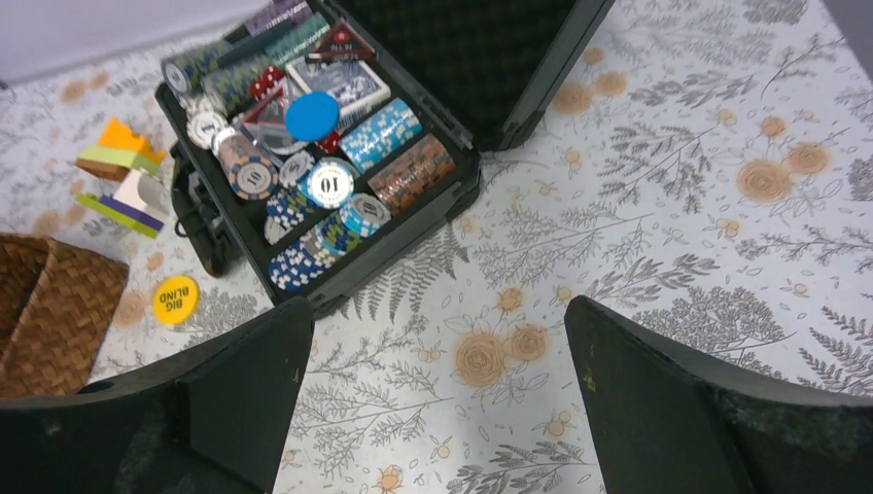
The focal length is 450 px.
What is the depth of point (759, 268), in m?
0.348
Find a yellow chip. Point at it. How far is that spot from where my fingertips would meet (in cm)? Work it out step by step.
Where the fingertips would meet: pixel (438, 307), depth ≈ 14.9 cm
Yellow chip: pixel (177, 297), depth ≈ 44.3 cm
Ahead = object depth − fingertip depth = 44.3 − 14.9 = 29.4 cm
Right of the fingertips ≈ -26.3 cm
Down from the fingertips ≈ 2.8 cm
Straight-line distance = √(ahead² + right² + down²) = √(29.4² + (-26.3)² + 2.8²) = 39.5 cm
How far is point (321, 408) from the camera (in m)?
0.381
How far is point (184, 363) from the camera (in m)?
0.089
